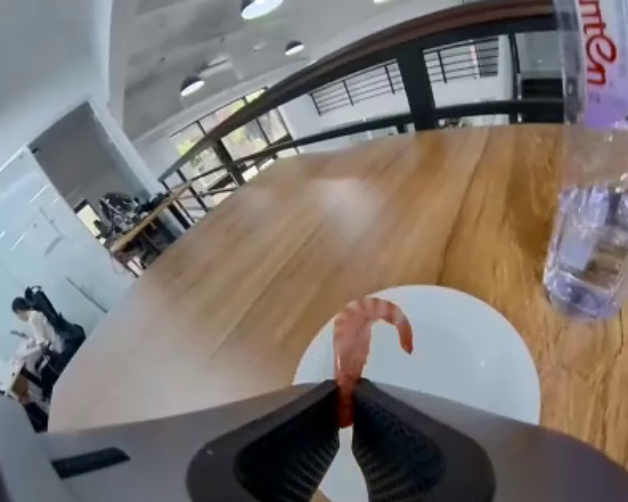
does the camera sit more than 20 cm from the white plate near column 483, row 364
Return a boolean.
False

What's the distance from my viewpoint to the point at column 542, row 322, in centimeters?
11.3 cm.

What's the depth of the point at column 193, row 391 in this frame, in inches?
8.7 in.

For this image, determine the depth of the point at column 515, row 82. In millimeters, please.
2567 mm.

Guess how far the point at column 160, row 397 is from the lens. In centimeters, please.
23.7 cm.

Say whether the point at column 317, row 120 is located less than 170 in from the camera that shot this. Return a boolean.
False

